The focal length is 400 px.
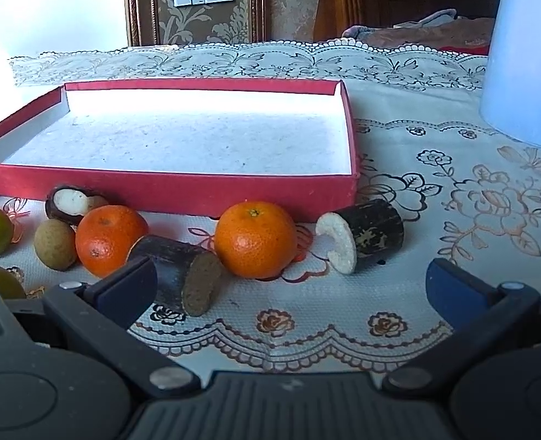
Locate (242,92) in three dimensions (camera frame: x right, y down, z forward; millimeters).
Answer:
(-29, -125, 392)

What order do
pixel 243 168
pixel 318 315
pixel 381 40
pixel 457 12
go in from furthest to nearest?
pixel 457 12
pixel 381 40
pixel 243 168
pixel 318 315

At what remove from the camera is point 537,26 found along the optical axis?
0.294 meters

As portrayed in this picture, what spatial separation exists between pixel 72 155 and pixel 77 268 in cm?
15.8

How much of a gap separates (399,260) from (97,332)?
180mm

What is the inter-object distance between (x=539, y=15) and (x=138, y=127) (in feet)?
1.342

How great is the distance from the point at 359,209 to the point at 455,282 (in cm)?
10.4

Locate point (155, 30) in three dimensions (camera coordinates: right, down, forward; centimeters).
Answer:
(-29.3, -46.1, 91.0)

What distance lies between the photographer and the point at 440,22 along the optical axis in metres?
1.350

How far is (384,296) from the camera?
7.86 inches

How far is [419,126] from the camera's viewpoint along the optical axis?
369 millimetres

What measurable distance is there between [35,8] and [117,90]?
2.098 ft

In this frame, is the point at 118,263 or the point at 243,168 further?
the point at 243,168

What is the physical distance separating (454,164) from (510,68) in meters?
0.141

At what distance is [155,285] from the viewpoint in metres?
0.125

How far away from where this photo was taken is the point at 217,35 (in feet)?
3.358

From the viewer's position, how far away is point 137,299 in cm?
11.5

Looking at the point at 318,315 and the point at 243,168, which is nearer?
the point at 318,315

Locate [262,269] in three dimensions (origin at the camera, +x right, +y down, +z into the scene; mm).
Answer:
(-4, 24, 202)

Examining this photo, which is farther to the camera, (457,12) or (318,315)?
(457,12)

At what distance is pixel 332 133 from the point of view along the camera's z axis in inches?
13.91

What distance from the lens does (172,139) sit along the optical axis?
0.352 metres

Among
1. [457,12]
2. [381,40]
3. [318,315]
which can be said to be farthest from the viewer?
[457,12]
